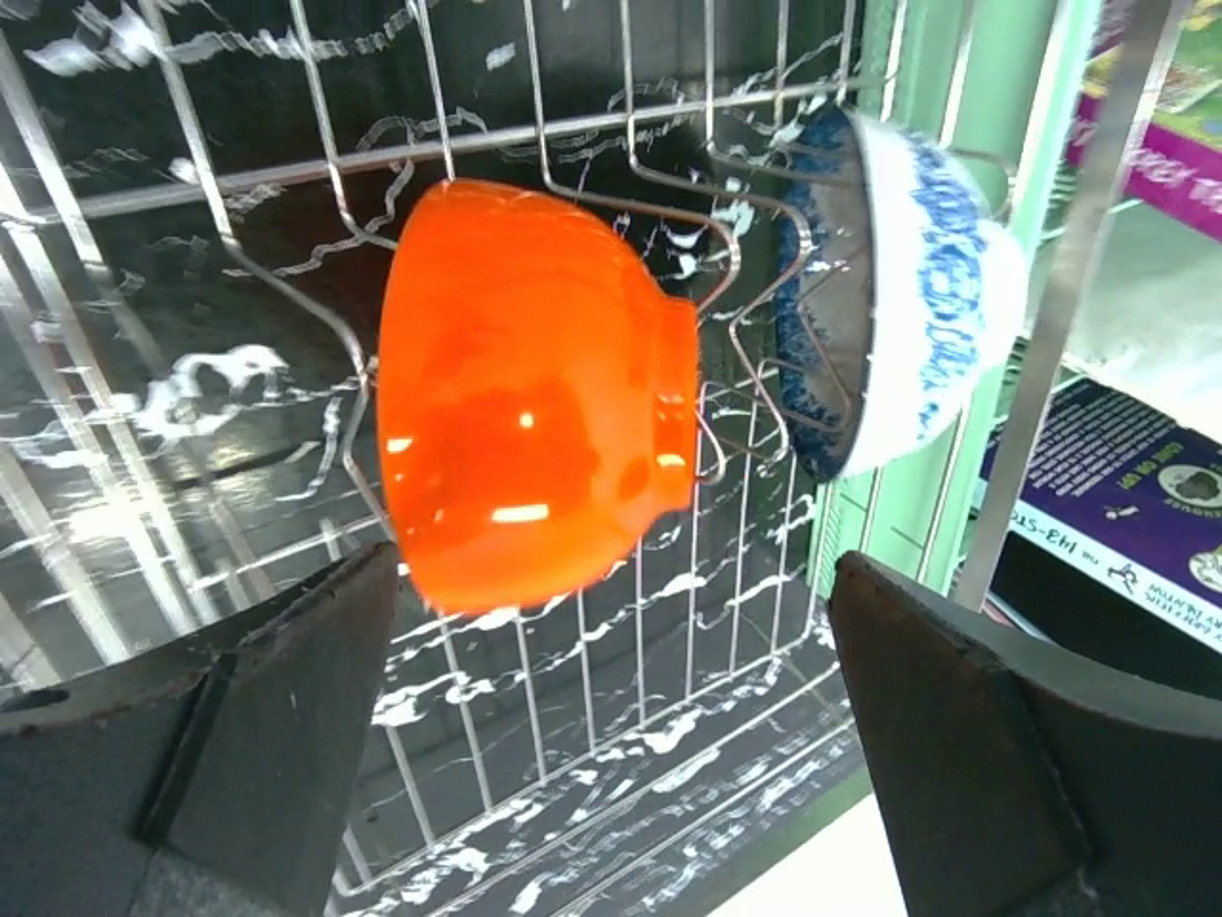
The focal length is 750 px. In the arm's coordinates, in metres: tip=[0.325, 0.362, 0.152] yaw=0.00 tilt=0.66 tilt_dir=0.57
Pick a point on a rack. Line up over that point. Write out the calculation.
Rack: pixel (554, 132)
Spot straight below the gripper: (556, 512)
Offset right in the image ≈ 0.065 m
Offset up in the image ≈ 0.063 m
Image right, in the arm's axes = (cos(yaw), sin(yaw)) = (cos(0.00), sin(0.00)) = (1.000, 0.000)
Image up, in the arm's axes = (-sin(yaw), cos(yaw)) = (0.000, 1.000)
Move = offset right × image right + offset up × image up = 0.065 × (1.000, 0.000) + 0.063 × (0.000, 1.000) = (0.065, 0.063) m
Goal = tip + move = (0.325, 0.362) + (0.065, 0.063) = (0.390, 0.425) m
Length of the move = √(0.065² + 0.063²) = 0.091 m
Already lined up (within 0.02 m)? 0.091 ≥ 0.02, so no
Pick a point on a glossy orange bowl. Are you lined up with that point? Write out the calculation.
Glossy orange bowl: pixel (527, 392)
Spot straight below the gripper: (556, 512)
Offset right in the image ≈ -0.001 m
Offset up in the image ≈ 0.027 m
Image right, in the arm's axes = (cos(yaw), sin(yaw)) = (cos(0.00), sin(0.00)) = (1.000, 0.000)
Image up, in the arm's axes = (-sin(yaw), cos(yaw)) = (0.000, 1.000)
Move = offset right × image right + offset up × image up = -0.001 × (1.000, 0.000) + 0.027 × (0.000, 1.000) = (-0.001, 0.027) m
Goal = tip + move = (0.325, 0.362) + (-0.001, 0.027) = (0.324, 0.389) m
Length of the move = √((-0.001)² + 0.027²) = 0.027 m
Lined up (within 0.02 m)? 0.027 ≥ 0.02, so no
